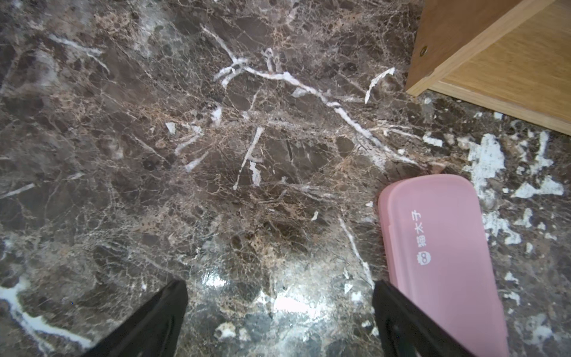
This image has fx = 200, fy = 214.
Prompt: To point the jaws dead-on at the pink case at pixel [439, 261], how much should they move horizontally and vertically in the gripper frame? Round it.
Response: 0.12 m to the right and 0.03 m down

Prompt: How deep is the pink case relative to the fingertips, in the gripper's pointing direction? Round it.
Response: roughly 0.05 m

